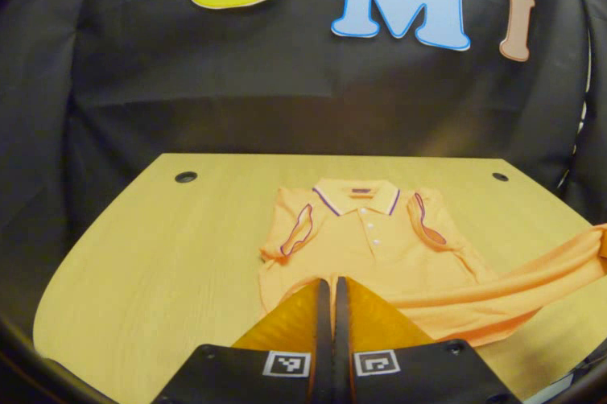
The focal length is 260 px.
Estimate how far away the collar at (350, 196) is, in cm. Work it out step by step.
True span ≈ 16.1 cm
Edges: (319, 196), (397, 198)
Span in pixels = √((397 - 319)² + (198 - 196)²) = 78 px
Distance from the camera = focal length × true span / span in pixels = 260 × 16.1 / 78 = 53.7 cm
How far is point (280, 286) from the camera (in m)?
0.314
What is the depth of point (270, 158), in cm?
68.3
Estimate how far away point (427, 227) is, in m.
0.411
